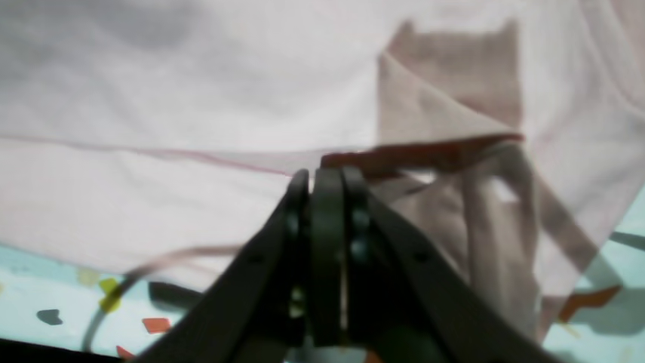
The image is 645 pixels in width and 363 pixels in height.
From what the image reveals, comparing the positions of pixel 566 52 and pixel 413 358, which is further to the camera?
pixel 566 52

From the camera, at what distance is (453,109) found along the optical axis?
13.3cm

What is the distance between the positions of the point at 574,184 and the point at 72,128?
0.169 metres

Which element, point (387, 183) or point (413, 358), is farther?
point (387, 183)

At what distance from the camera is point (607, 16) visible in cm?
12.9

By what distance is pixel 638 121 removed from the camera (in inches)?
4.98

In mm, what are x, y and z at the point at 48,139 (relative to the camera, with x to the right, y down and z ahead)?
(-94, -14, 146)

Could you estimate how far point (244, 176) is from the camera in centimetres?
14.2

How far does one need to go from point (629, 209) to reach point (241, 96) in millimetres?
134

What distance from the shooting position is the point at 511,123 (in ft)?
0.442

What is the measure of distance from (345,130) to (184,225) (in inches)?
2.54

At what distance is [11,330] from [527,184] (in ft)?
0.636

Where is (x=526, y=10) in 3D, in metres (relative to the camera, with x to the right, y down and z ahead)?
(0.065, -0.054, 0.133)

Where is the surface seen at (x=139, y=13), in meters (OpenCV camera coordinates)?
(-0.058, -0.053, 0.137)

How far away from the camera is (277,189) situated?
5.59 inches

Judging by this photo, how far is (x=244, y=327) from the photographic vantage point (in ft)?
0.213

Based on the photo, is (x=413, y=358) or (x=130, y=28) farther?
(x=130, y=28)

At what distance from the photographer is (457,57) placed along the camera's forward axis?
0.452 ft

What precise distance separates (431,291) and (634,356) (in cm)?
12.1

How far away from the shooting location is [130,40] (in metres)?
0.139

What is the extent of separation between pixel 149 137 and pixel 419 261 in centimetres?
10.3
